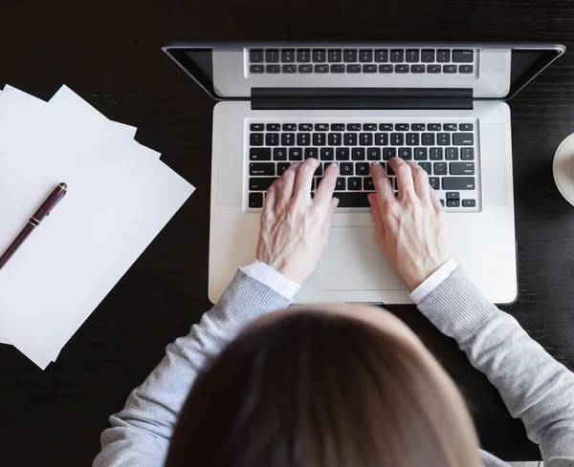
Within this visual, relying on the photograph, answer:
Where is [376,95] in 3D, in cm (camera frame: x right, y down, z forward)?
(12, -19, 71)

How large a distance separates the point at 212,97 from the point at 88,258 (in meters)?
0.29

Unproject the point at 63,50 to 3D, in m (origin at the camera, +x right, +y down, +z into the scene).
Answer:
(-0.33, -0.27, 0.76)

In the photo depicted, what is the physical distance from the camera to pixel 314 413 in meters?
0.37

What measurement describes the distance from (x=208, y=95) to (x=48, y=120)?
23 cm

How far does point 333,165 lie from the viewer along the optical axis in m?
0.71

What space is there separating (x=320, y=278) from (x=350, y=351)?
1.01 ft

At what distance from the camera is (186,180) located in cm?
73

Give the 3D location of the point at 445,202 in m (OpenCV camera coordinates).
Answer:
(0.22, -0.04, 0.71)

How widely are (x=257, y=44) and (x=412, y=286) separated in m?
0.36

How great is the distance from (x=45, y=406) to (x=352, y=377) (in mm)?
511

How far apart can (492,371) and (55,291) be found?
0.59 metres

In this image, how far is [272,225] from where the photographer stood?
0.70m

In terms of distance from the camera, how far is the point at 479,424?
2.19 feet

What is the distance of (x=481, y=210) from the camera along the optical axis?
0.70 m

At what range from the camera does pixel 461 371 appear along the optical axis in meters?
0.68

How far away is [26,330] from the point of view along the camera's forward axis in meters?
0.71

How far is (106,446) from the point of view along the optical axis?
2.09 ft

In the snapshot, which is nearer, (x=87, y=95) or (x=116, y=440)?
(x=116, y=440)
